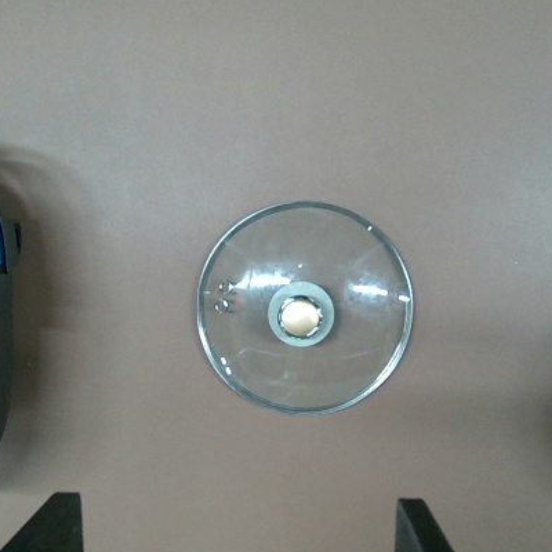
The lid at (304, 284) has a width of 24.0 cm.
